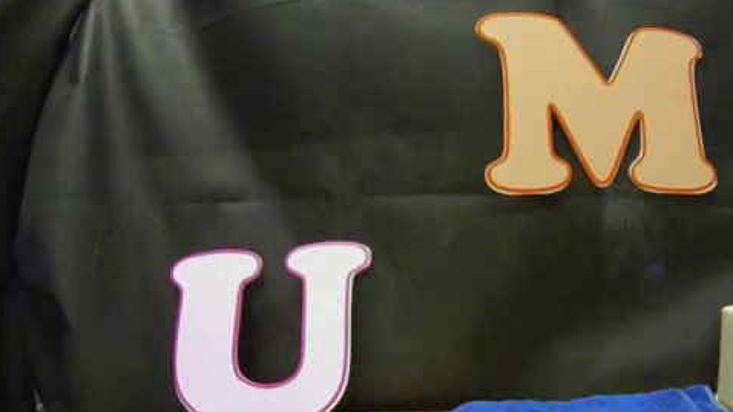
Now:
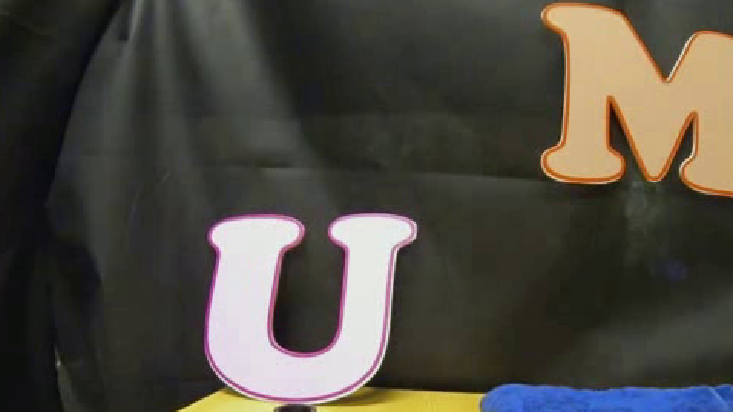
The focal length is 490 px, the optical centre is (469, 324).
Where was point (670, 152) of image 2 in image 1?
[618, 154]
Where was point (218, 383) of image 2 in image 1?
out of view
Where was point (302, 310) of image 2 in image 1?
[266, 341]
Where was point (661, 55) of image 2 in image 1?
[601, 57]
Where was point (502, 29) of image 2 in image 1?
[440, 45]
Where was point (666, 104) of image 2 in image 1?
[609, 107]
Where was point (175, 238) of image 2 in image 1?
[139, 278]
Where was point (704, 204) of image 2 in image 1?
[658, 203]
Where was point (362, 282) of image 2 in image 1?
[321, 310]
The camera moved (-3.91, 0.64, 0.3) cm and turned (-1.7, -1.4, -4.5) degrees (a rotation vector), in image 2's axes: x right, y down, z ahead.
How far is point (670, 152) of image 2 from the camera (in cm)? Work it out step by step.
Same point in image 1: (618, 154)
Lens distortion: too large to triangulate
Depth ~ 62.3 cm
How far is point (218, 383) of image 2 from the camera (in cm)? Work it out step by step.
Same point in image 1: out of view, so can't triangulate
Depth ~ 66.8 cm
